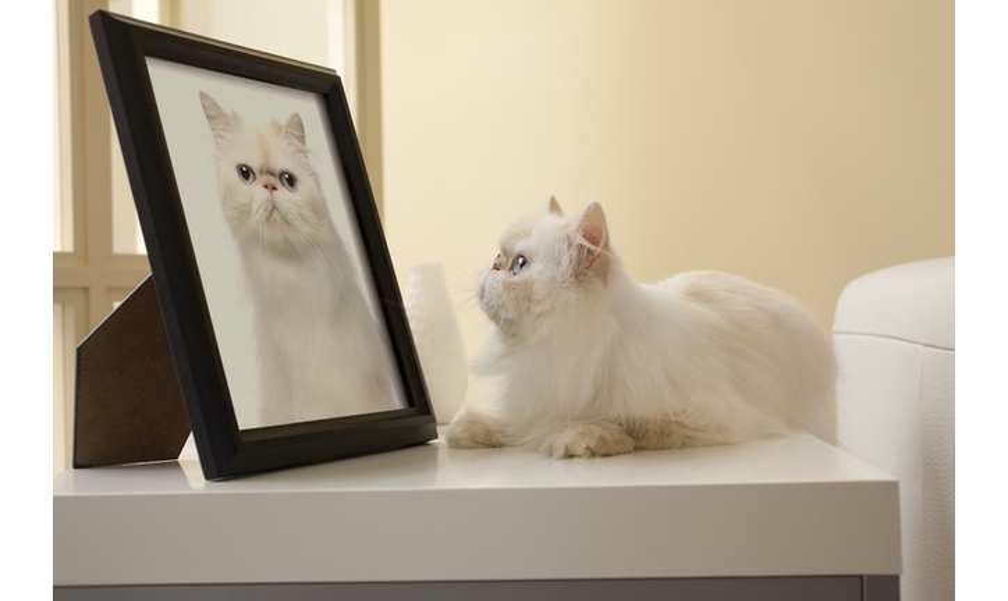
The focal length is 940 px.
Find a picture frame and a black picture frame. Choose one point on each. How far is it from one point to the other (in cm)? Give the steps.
Picture frame: at (231, 262), depth: about 75.8 cm
Black picture frame: at (185, 270), depth: about 71.1 cm
Difference across the image: about 2.2 cm
Depth difference = 75.8 - 71.1 = 4.7 cm
Total distance = sqrt(difference across the image^2 + depth difference^2) = sqrt(2.2^2 + 4.7^2) = 5.2 cm
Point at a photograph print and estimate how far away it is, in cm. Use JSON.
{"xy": [274, 249], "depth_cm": 80.1}
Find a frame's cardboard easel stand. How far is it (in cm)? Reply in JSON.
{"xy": [128, 388], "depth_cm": 79.2}
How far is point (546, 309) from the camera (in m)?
0.804
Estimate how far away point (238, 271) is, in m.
0.762
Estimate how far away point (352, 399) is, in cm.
82.0
